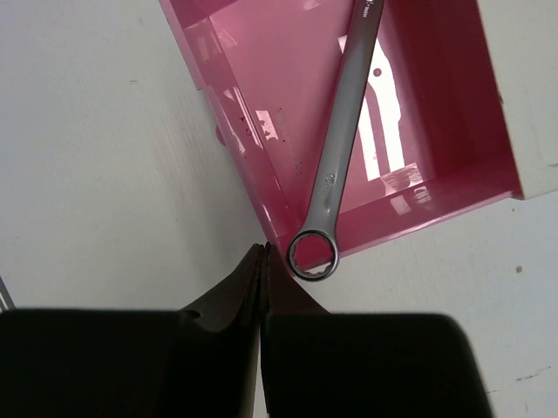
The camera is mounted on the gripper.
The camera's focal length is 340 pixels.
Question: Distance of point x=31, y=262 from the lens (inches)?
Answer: 13.2 in

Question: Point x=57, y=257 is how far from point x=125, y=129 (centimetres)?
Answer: 14.6 cm

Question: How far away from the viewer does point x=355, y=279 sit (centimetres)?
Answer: 31.3 cm

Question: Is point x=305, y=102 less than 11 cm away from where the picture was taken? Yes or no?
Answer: no

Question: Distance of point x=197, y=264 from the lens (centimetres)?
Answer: 32.2 cm

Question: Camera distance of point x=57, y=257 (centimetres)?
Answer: 33.2 cm

